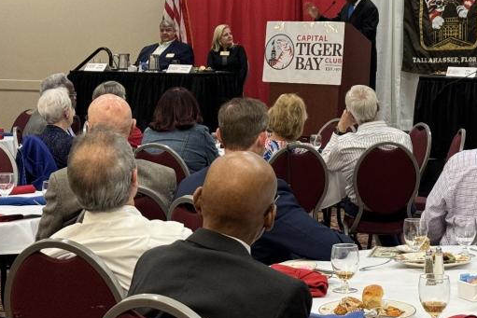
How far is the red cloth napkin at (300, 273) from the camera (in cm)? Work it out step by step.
Edge pixels: (279, 263), (324, 296)
Actual size ≈ 15.9 cm
Size in the image = √((324 − 279)² + (296 − 263)²) = 56 px
Focal length ≈ 1020 px
Distance = focal length × actual size ÷ size in the image = 1020 × 15.9 ÷ 56 = 289.6 cm
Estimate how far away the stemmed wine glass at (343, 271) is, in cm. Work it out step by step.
Edge pixels: (349, 243), (345, 293)
Actual size ≈ 13.8 cm
Size in the image = √((349 − 345)² + (293 − 243)²) = 50 px
Distance = focal length × actual size ÷ size in the image = 1020 × 13.8 ÷ 50 = 281.5 cm
